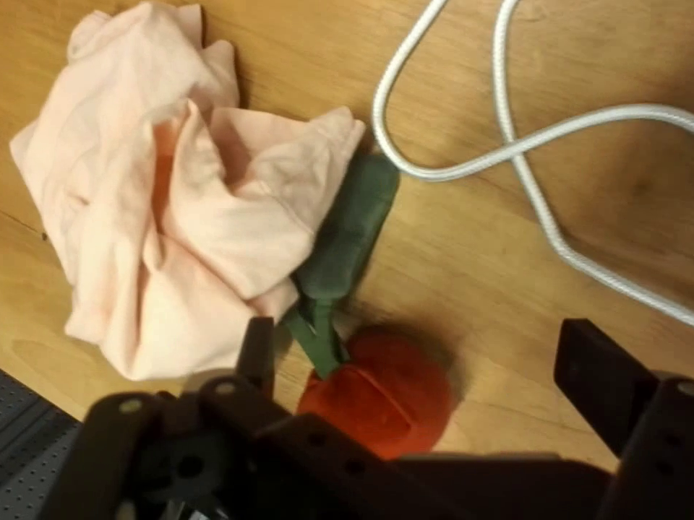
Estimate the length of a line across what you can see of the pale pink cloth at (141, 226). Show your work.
Actual size ≈ 14.8 cm
Edges: (68, 333), (236, 90)
Apparent size = √((236 − 68)² + (333 − 90)²) = 295 px
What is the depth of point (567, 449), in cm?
28.2
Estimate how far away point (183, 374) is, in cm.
26.0
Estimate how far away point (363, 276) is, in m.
0.30
